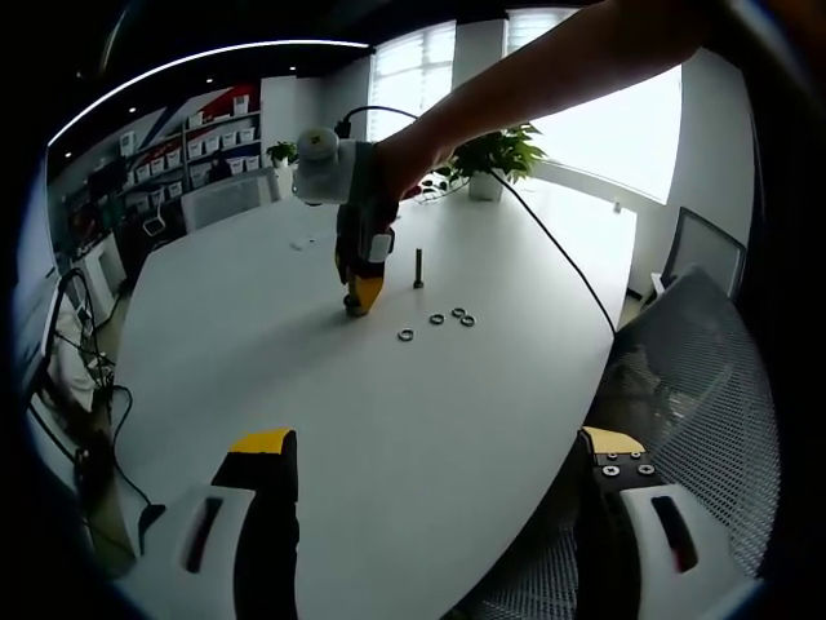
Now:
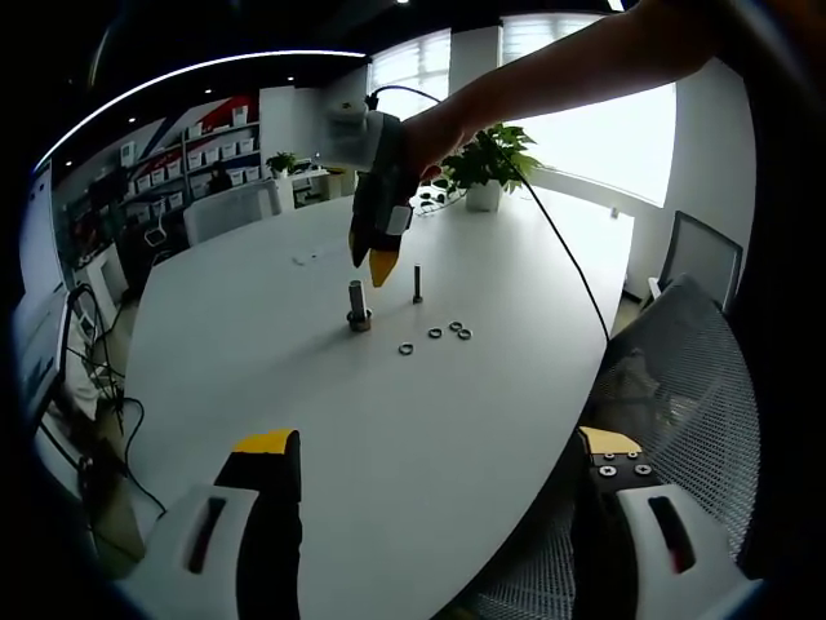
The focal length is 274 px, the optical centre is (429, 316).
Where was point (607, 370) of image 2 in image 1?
[611, 364]
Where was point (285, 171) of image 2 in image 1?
[286, 160]
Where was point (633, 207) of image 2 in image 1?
[635, 202]
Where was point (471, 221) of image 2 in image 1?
[474, 210]
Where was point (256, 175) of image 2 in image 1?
[256, 164]
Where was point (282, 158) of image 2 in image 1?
[282, 147]
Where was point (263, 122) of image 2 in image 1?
[265, 111]
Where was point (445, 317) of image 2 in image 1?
[448, 303]
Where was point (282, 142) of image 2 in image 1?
[282, 131]
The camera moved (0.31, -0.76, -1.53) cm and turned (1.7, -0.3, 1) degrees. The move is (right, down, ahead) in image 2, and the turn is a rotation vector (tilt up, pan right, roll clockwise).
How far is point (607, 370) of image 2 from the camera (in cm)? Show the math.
Same point in image 1: (611, 364)
Lens distortion: too large to triangulate
Estimated depth ≈ 34.4 cm
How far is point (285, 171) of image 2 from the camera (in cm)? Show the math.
Same point in image 1: (286, 160)
Lens distortion: too large to triangulate
Estimated depth ≈ 248.7 cm
